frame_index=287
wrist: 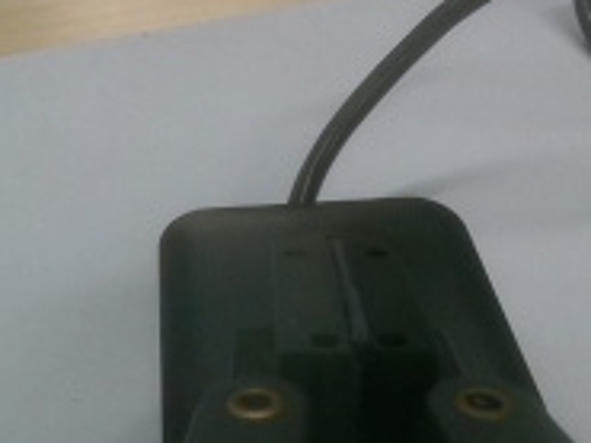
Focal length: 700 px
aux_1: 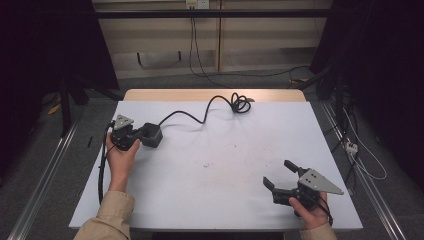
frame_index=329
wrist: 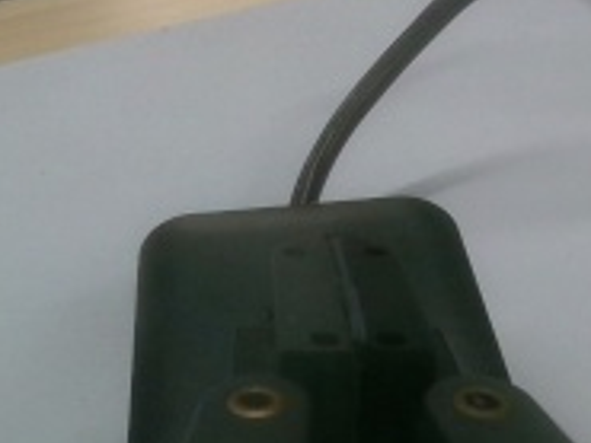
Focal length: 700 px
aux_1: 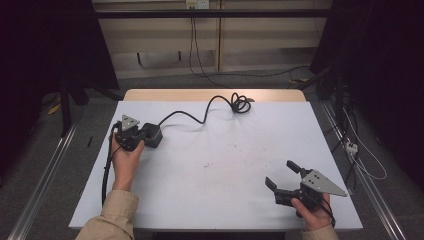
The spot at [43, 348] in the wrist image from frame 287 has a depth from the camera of 17.9cm.
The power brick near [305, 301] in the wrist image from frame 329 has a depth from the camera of 8.8cm.
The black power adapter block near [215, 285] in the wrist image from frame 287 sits 9.8cm from the camera.
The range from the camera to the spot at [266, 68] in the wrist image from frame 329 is 26.7cm.
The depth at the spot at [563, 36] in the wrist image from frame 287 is 30.2cm.
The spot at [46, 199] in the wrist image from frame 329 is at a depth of 22.2cm.
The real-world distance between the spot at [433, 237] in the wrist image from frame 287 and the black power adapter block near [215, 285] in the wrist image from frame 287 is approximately 4.0cm.
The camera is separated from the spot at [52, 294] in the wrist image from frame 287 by 19.1cm.
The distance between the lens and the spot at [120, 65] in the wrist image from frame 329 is 27.2cm.
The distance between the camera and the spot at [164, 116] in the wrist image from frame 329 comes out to 24.9cm.
